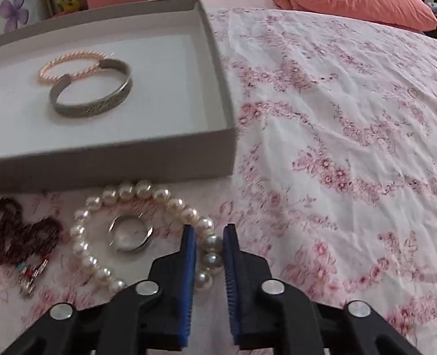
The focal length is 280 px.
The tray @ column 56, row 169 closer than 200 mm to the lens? Yes
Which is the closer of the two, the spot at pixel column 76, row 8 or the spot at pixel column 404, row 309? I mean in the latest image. The spot at pixel column 404, row 309
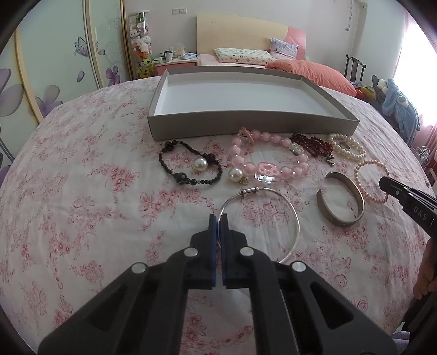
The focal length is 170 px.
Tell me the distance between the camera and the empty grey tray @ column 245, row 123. 184 mm
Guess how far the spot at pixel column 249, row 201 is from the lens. 143 mm
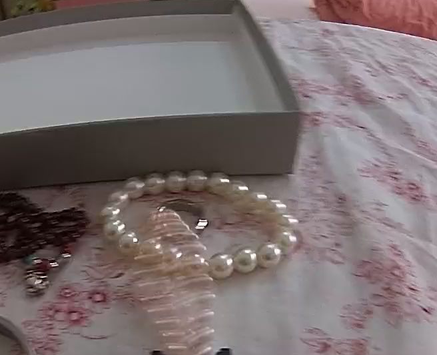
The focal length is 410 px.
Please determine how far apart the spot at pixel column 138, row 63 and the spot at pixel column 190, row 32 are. 69 mm
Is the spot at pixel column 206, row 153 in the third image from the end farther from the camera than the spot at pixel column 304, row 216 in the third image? No
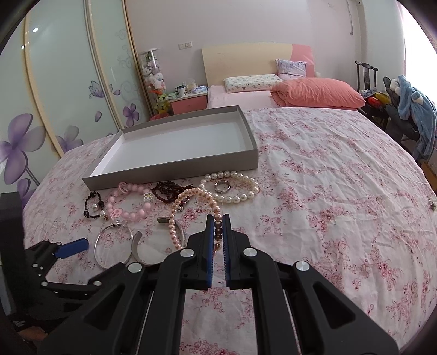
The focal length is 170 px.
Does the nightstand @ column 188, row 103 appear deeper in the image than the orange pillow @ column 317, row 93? Yes
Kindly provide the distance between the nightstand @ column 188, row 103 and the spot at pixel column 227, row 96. 538 mm
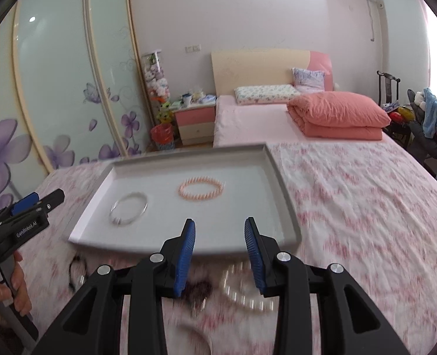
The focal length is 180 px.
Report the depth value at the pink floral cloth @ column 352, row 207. 210 mm
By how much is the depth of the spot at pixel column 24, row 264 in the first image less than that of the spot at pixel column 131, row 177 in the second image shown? 42 mm
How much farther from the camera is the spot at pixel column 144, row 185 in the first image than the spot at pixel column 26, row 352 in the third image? 25 mm
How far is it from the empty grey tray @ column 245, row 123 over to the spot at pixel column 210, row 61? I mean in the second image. 1691 mm
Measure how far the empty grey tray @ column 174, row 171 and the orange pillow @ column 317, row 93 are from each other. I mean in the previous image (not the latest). 1154 mm
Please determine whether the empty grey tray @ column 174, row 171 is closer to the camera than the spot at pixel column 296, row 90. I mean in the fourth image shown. Yes
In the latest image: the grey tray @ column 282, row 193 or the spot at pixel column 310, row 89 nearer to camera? The grey tray @ column 282, row 193
